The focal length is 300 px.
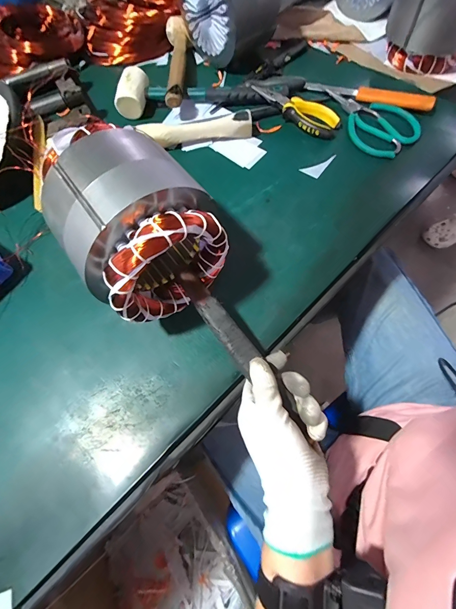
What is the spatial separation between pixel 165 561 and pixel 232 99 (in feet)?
3.38

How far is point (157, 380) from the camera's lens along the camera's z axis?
35.4 centimetres

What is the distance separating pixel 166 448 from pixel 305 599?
173 millimetres

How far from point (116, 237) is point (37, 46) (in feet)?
1.86

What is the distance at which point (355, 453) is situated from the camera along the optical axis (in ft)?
1.31

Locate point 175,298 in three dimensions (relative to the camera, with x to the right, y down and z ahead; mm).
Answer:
(-61, -7, 357)

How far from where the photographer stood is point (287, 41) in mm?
609

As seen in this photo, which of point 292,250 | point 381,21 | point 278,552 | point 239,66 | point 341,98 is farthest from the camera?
point 381,21

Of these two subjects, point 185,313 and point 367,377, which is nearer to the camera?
point 185,313

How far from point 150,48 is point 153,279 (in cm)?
57.6

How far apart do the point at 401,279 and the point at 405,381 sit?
182mm

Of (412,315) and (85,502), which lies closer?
(85,502)

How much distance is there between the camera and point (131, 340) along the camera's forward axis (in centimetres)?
37.7

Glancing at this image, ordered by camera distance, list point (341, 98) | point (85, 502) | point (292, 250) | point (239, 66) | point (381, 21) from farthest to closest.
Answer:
point (381, 21) → point (239, 66) → point (341, 98) → point (292, 250) → point (85, 502)

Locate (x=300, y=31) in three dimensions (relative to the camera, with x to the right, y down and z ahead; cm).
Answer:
(14.7, -55.1, 61.6)

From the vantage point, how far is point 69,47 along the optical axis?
603mm

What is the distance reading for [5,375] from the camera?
35.7 centimetres

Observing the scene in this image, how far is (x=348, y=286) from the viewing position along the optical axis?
633mm

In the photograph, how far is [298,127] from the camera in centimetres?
48.9

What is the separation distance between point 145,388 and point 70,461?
10.4 centimetres

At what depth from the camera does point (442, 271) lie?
48.05 inches

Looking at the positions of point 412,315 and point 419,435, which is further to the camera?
point 412,315

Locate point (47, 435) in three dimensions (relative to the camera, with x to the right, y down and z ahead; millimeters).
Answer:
(-196, 142, 331)
